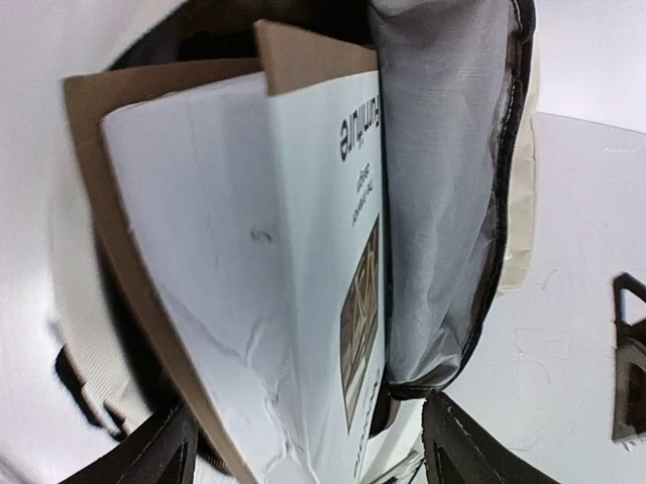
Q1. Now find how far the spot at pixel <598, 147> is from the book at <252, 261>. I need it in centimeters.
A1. 68.1cm

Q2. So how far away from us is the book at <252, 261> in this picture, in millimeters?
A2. 63mm

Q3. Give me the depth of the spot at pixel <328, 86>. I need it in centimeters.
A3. 7.4cm

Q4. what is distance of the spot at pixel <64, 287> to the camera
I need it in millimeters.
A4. 131mm

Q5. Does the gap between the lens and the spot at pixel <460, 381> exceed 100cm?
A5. No

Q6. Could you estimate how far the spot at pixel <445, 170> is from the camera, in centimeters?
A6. 13.9cm

